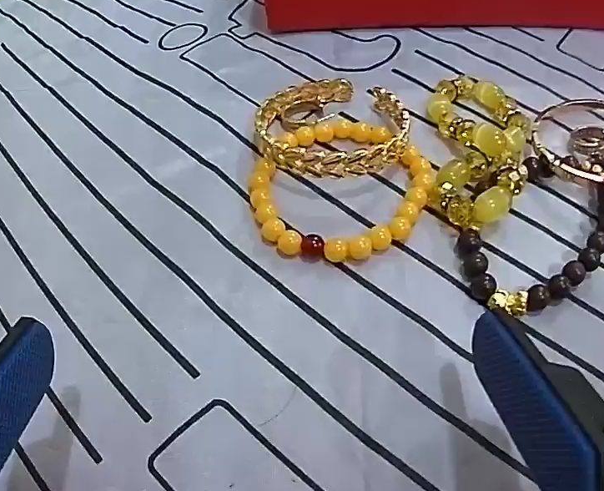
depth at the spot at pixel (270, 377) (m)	0.14
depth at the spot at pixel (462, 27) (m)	0.23
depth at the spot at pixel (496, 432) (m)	0.12
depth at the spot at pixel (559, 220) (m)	0.16
